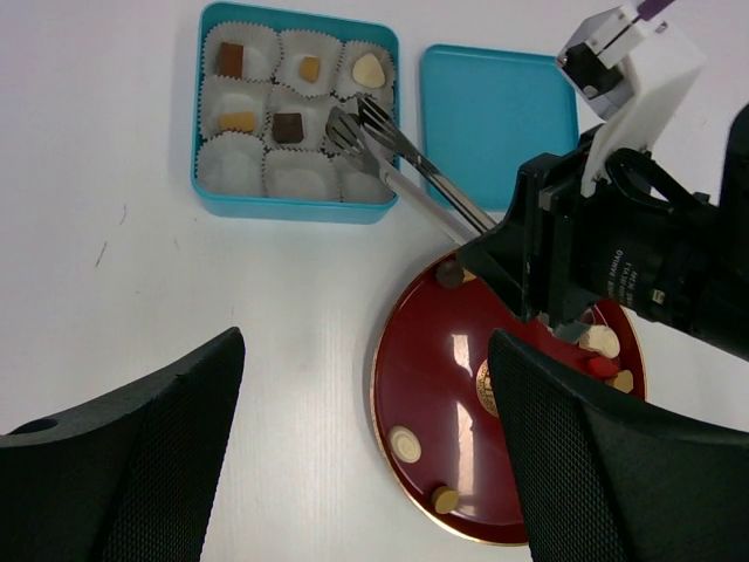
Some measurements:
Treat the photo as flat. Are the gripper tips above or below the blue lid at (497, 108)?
In the photo, the gripper tips are below the blue lid at (497, 108).
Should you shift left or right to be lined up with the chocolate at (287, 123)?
It's left for the chocolate at (287, 123).
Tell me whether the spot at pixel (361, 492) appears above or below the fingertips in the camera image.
The spot at pixel (361, 492) appears below the fingertips in the camera image.
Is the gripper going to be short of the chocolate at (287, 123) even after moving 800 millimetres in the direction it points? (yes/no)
No
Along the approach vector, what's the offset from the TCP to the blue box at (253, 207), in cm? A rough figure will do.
24 centimetres or so.
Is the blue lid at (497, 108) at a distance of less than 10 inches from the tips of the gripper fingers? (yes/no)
No
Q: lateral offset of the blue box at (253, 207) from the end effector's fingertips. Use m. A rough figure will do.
0.10 metres left, more or less.
